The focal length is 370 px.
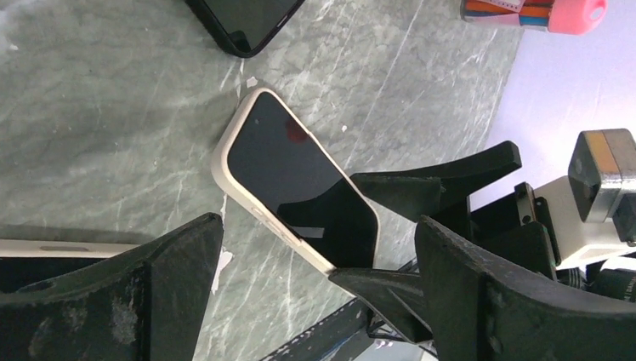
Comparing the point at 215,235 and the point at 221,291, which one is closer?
the point at 215,235

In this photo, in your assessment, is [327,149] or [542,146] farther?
[542,146]

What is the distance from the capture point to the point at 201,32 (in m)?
0.190

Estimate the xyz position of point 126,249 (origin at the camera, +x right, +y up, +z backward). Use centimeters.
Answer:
(-10.0, -3.6, -19.5)

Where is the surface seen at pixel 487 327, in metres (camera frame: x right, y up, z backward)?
(0.037, -0.032, -0.078)

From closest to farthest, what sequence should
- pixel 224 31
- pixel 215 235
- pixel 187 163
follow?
pixel 215 235 → pixel 224 31 → pixel 187 163

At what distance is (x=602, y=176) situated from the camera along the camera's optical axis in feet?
0.593

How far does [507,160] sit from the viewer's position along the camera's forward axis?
244 millimetres

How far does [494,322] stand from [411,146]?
1.234 ft

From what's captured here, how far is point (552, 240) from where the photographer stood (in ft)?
0.712

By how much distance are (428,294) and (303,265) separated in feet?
0.755

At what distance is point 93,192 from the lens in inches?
7.04

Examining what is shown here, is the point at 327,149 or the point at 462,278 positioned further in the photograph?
the point at 327,149

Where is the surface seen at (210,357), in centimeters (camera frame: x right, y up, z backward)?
(-8.4, -13.8, -29.1)

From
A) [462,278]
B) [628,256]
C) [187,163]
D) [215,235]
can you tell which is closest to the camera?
[462,278]

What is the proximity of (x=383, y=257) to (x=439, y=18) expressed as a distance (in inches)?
11.83

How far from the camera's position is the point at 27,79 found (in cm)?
14.5

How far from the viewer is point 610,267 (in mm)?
246

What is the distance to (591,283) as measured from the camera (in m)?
0.248

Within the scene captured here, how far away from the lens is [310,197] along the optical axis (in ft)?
0.760

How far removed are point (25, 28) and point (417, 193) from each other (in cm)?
23.9

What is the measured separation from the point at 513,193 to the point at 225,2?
22.1 centimetres

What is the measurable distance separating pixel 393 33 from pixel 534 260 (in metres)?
0.220
